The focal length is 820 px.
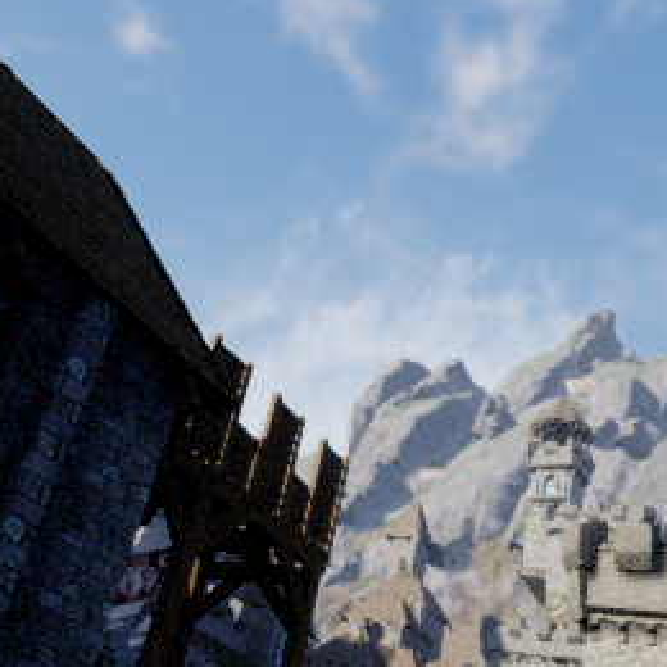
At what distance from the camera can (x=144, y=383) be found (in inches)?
410

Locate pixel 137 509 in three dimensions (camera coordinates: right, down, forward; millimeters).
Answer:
(-2524, 2232, 9998)

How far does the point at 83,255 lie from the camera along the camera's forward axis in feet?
30.6

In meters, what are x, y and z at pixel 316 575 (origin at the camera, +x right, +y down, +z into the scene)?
(-0.47, 4.94, 16.67)

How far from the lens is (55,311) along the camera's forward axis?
8999 millimetres

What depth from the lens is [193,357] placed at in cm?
1075

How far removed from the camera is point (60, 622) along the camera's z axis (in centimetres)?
872

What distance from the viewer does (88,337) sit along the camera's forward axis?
910 cm

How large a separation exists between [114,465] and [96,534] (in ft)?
2.87

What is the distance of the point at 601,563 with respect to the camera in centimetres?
3588

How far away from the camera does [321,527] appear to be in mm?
17066

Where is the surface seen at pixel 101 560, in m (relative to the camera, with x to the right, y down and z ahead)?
(-2.81, 2.73, 9.37)

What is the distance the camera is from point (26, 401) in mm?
8481

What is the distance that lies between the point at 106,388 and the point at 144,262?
7.42 ft

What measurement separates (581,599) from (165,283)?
2890cm
